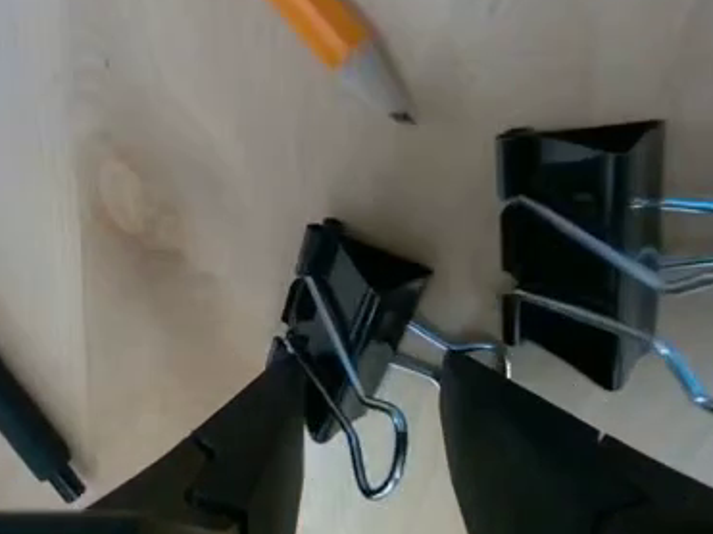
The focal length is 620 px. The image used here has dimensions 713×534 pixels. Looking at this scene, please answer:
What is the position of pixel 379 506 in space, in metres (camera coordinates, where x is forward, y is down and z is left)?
(0.126, 0.048, -0.004)

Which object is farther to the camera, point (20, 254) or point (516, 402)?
point (20, 254)

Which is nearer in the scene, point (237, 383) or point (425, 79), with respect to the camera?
point (425, 79)

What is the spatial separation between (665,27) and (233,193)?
6.7cm

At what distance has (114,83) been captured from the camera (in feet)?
0.346

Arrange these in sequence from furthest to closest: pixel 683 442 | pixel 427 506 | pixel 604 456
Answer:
pixel 427 506, pixel 683 442, pixel 604 456

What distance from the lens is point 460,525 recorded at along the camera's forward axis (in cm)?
12.1

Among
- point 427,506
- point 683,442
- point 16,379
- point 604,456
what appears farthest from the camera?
point 16,379

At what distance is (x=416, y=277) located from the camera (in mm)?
98

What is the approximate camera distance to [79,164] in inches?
4.51

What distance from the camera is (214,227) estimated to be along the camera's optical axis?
11.1cm

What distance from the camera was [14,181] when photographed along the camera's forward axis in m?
0.122

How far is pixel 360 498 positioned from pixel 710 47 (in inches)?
3.83

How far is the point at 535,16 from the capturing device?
0.271 feet

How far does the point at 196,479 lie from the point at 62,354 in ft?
0.300

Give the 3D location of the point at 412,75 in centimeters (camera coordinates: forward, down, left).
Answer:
(9.0, -2.7, -0.8)

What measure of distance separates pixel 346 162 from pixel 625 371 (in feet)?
0.165

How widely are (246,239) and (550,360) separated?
5.4 centimetres

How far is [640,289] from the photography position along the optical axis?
8.5 centimetres

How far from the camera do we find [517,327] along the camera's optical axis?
0.097 m

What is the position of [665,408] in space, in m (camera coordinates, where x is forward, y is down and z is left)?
(0.098, 0.022, -0.047)

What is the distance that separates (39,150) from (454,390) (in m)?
0.090

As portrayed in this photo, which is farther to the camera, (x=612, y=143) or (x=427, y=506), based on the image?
(x=427, y=506)
